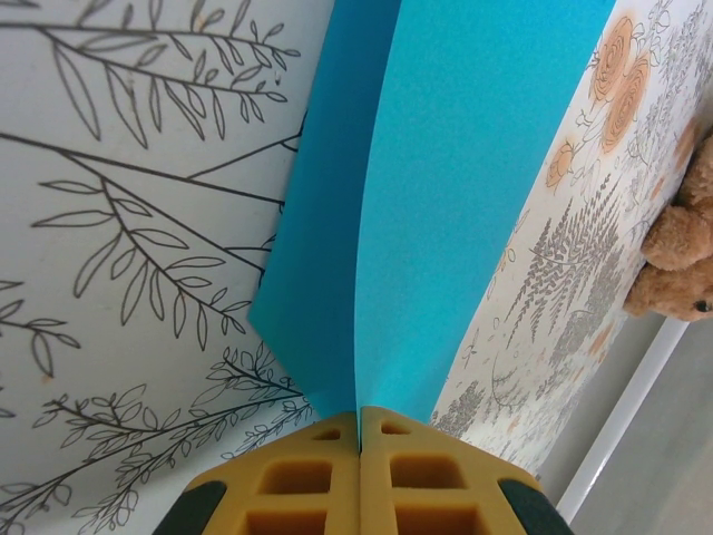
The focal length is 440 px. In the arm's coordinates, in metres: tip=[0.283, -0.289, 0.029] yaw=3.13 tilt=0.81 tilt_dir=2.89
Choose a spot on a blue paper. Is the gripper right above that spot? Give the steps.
Blue paper: at (412, 251)
Spot straight below the gripper: (303, 383)
Gap right in the picture ~ 0.026 m
Gap up in the picture ~ 0.029 m
Picture right, in the arm's axes = (cos(yaw), sin(yaw)) = (cos(3.13), sin(3.13)) = (-1.000, 0.012)
Picture up, in the arm's axes = (-sin(yaw), cos(yaw)) = (-0.012, -1.000)
Move = gap right * picture right + gap up * picture up = 0.026 * (-1.000, 0.012) + 0.029 * (-0.012, -1.000) = (-0.026, -0.029) m
Target = tip + move = (0.283, -0.289) + (-0.026, -0.029) = (0.257, -0.318) m
Distance to move = sqrt((-0.026)**2 + (-0.029)**2) = 0.039 m
Lined up (within 0.02 m)? 0.039 >= 0.02, so no
